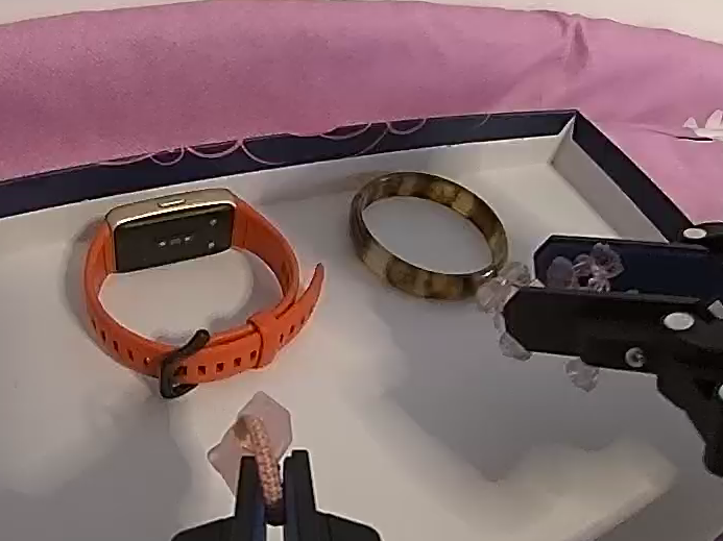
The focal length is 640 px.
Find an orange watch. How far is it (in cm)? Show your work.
Location: (185, 226)
Opposite edges: (106, 217), (273, 359)
Size in pixels = √((273 − 106)² + (359 − 217)²) = 219 px
Actual size ≈ 6.8 cm
Distance = focal length × actual size / size in pixels = 640 × 6.8 / 219 = 19.9 cm
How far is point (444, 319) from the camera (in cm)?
21.4
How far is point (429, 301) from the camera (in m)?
0.218
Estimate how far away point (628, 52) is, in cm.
35.0
